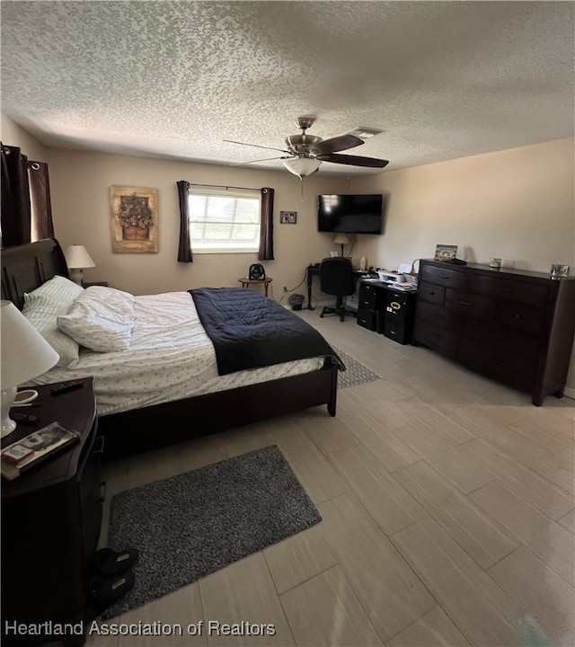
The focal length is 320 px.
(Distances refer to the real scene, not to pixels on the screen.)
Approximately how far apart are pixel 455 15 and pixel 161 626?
2.69 m

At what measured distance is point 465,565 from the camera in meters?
1.51

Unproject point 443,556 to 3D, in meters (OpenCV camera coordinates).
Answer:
(0.75, 1.13, 1.56)

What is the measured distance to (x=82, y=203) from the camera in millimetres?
4102

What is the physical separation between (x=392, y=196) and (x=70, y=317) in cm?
468

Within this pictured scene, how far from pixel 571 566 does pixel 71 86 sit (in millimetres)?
3856

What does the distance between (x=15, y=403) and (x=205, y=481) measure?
109 centimetres

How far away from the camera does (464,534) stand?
167 cm

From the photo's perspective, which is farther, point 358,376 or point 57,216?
point 57,216

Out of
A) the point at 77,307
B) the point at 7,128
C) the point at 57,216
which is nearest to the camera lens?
the point at 77,307

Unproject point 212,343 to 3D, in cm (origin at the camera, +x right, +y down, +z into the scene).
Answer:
(-53, 14, 229)

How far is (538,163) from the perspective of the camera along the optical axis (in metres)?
3.16

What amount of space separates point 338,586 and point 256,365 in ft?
4.29

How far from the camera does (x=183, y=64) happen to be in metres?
1.73

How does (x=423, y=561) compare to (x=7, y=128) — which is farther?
(x=7, y=128)

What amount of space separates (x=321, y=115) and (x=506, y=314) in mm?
2493

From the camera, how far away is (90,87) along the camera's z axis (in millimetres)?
2062

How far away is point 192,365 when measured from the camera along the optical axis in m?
2.14

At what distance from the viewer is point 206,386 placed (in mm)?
2180

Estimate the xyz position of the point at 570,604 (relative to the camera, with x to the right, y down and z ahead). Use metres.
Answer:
(1.20, 1.19, 1.37)

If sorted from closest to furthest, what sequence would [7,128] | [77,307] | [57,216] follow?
[77,307] → [7,128] → [57,216]

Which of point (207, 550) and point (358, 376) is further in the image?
point (358, 376)

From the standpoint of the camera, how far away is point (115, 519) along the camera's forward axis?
5.56ft
